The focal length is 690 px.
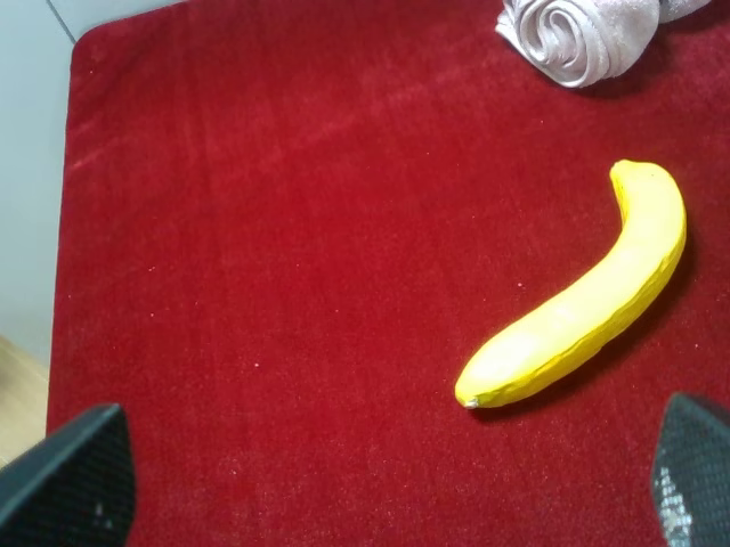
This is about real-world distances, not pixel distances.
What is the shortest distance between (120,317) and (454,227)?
22.0 centimetres

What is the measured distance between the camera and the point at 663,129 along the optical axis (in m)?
0.466

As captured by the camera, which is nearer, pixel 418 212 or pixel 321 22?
pixel 418 212

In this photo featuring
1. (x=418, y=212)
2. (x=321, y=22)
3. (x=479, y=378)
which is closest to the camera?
(x=479, y=378)

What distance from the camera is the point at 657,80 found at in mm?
493

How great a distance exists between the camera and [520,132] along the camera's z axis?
1.586 ft

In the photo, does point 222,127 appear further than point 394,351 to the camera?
Yes

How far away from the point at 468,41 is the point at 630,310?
0.276 metres

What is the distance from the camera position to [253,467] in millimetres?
371

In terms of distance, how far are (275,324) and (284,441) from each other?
0.076 meters

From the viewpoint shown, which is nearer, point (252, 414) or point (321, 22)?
point (252, 414)

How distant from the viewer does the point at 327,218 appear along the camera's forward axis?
46.4cm

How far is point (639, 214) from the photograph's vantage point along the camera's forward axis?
39.4 centimetres

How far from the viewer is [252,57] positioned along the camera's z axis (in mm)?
573

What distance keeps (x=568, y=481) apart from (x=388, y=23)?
1.295 feet

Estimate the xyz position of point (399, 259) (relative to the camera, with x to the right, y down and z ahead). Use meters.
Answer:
(0.018, -0.011, 0.437)

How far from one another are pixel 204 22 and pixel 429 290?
0.348 metres

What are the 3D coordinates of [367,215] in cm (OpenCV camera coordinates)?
(-0.2, -4.1, 46.0)

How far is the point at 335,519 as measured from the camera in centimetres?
35.1

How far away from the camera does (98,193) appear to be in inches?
19.93

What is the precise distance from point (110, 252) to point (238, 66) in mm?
195

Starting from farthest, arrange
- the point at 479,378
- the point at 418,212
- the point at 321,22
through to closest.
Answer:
the point at 321,22
the point at 418,212
the point at 479,378

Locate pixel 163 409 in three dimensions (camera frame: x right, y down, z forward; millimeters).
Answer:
(-119, 76, 399)
